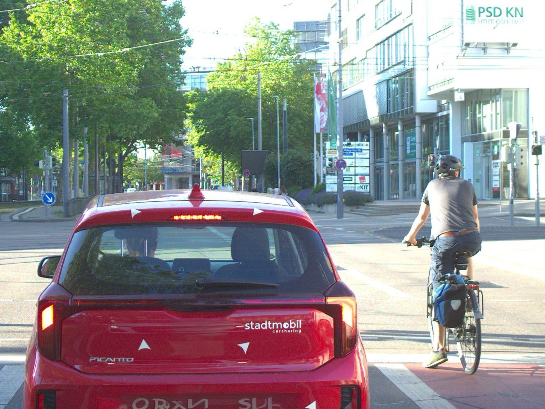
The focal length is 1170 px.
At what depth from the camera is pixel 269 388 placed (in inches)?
201

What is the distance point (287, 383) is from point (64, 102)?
59.5 meters

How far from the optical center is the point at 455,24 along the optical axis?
65.8 meters

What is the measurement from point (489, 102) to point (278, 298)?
6827 centimetres

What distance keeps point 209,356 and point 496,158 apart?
221 feet

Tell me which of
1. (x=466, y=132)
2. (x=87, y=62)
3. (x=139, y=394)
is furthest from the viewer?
(x=466, y=132)

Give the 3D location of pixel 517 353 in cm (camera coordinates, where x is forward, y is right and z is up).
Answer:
(1094, 229, -139)

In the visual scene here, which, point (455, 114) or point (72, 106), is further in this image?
point (455, 114)

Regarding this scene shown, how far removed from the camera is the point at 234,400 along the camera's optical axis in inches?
200

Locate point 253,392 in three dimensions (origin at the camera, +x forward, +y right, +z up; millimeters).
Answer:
(5100, -85, -813)

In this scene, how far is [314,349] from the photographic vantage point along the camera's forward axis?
5.17 metres

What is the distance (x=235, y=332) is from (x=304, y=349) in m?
0.31

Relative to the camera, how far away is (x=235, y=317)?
5131 mm

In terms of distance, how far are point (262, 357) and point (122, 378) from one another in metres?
0.62

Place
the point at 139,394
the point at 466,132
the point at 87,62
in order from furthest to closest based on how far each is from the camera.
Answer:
1. the point at 466,132
2. the point at 87,62
3. the point at 139,394

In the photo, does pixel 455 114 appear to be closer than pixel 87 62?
No

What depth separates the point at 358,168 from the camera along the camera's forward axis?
68.8 m

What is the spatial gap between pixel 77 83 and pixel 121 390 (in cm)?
5921

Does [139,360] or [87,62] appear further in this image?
[87,62]

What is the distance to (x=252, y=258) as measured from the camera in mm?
6305

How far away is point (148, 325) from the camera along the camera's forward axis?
510 cm

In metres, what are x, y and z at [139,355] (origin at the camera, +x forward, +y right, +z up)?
(5.07, -0.58, -0.65)

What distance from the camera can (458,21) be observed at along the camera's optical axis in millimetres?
70234
